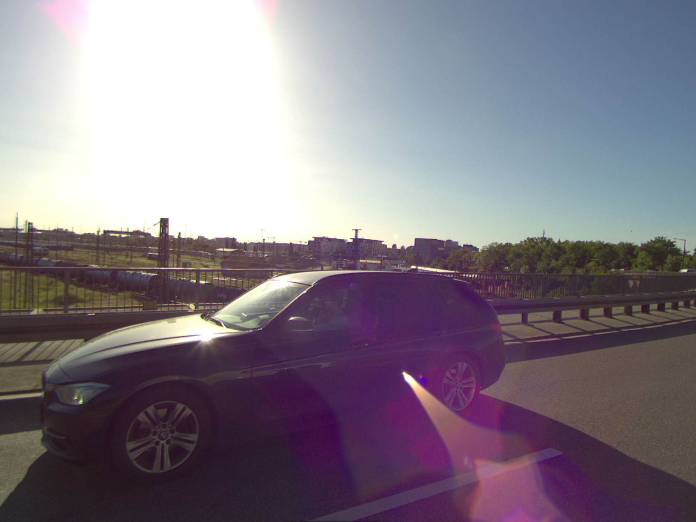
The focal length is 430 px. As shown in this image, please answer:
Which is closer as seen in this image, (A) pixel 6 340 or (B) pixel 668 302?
(A) pixel 6 340

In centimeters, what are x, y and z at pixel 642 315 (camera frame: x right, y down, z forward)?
(873, 156, 1287)

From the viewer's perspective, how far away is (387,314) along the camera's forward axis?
376cm

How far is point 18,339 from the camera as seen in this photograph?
6.13m

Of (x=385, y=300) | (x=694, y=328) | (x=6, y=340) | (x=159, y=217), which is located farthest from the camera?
(x=159, y=217)

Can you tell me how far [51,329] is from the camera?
17.5ft

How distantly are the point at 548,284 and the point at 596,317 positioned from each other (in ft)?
13.9

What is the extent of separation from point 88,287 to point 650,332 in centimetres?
8458

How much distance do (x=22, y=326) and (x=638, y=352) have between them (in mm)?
9416

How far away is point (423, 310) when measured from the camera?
4444 mm

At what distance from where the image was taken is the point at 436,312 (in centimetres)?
435

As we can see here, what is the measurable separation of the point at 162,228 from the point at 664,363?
24230 mm

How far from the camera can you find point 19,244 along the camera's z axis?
5396 centimetres

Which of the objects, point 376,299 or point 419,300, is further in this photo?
point 419,300

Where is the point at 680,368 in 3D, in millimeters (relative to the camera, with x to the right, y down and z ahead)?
(4933, 1530, 6431)

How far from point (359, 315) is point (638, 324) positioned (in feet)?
35.1

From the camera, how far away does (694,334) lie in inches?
389

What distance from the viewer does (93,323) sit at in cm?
554

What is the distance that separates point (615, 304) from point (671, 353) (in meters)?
7.97

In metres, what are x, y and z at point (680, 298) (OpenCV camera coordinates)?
(12.94, 1.40, 16.91)

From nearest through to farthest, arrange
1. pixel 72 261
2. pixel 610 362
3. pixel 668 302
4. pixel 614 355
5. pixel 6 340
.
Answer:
1. pixel 6 340
2. pixel 610 362
3. pixel 614 355
4. pixel 72 261
5. pixel 668 302

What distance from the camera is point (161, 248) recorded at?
24.9 meters
